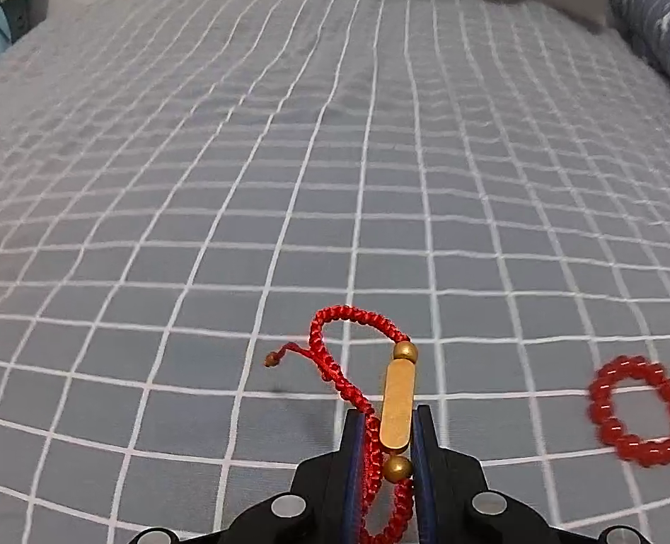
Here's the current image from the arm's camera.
1. Estimate the real-world distance between pixel (97, 465) and pixel (419, 85). Use inches. Answer in a sentence.
Going straight from pixel (97, 465) to pixel (419, 85) covers 20.6 inches.
2. Which sits closer to the camera, pixel (535, 383) or pixel (97, 465), in this frame? Answer in a sentence.
Checking pixel (535, 383) against pixel (97, 465), the one with less depth is pixel (97, 465).
3. Please compute the straight-line distance between pixel (582, 230) and pixel (187, 139). Use inches. Answer in a sentence.
Pixel (582, 230) and pixel (187, 139) are 14.7 inches apart.
4. I need the actual distance from pixel (162, 242) to pixel (422, 254), not the on-screen one. Use inches. Answer in a sentence.
The 3D distance between pixel (162, 242) and pixel (422, 254) comes to 7.1 inches.
5. which one is more distant pixel (187, 139) or pixel (419, 85)
Answer in a sentence.
Comparing pixel (419, 85) and pixel (187, 139), the more distant object is pixel (419, 85).
6. How much distance separates the camera from pixel (422, 254) in inches? Answer in a sentence.
Looking through the camera, pixel (422, 254) is about 11.2 inches away.
7. What depth would a depth sensor at the camera report for pixel (162, 242) in inches? Answer in a sentence.
By my estimate, pixel (162, 242) is 11.4 inches from the camera.
8. Are the camera and pixel (582, 230) separated by more than 9.6 inches? (yes/no)
yes
